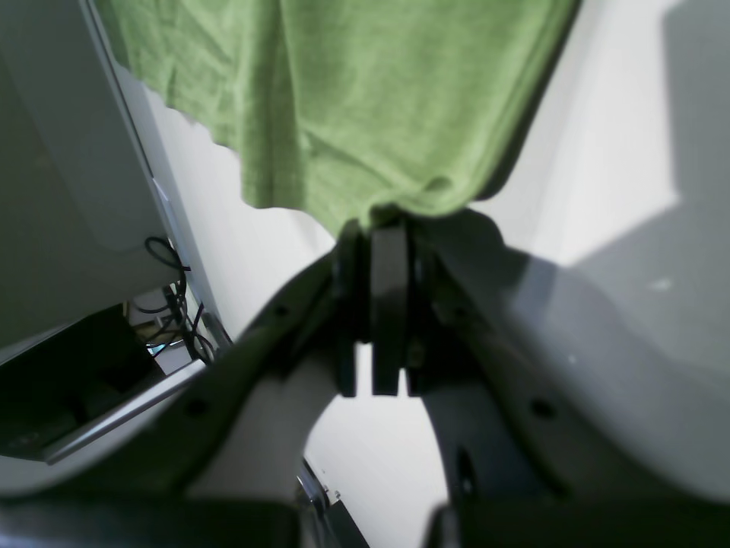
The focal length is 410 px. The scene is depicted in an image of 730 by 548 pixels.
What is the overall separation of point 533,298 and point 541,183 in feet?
0.112

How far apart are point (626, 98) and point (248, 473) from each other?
0.094 m

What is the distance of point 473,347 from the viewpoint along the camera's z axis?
7.4 centimetres

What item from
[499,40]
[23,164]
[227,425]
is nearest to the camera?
[227,425]

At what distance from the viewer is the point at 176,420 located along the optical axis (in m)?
0.062

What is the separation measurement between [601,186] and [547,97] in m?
0.022

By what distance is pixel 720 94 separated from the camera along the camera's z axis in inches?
2.58

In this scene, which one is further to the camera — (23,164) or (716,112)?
(23,164)

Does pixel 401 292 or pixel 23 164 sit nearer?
pixel 401 292

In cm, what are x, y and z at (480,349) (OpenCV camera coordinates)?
(2.1, 1.4, 7.4)

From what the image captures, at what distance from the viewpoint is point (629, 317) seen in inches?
3.77

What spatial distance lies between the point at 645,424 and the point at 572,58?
0.303 feet

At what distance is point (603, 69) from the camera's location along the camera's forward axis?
77 millimetres

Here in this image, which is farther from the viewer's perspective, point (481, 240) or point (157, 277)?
point (157, 277)

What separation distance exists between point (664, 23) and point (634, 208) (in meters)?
0.033

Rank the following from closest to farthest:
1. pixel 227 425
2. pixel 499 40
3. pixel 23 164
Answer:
pixel 227 425 → pixel 499 40 → pixel 23 164

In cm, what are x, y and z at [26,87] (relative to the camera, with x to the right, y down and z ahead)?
(-39.6, -21.8, 49.5)

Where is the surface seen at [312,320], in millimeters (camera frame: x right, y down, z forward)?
(-11, 10, 87)

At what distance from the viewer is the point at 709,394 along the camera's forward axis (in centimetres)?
8.9

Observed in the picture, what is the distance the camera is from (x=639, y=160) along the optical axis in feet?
0.259

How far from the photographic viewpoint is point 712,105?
2.62 inches

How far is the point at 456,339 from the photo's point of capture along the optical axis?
0.258ft
